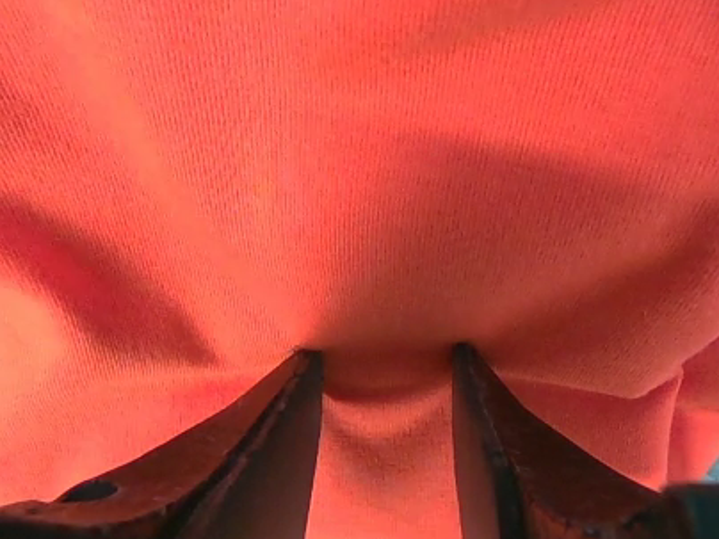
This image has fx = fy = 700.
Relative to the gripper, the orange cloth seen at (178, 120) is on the left.
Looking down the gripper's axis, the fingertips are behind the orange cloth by 9 millimeters.
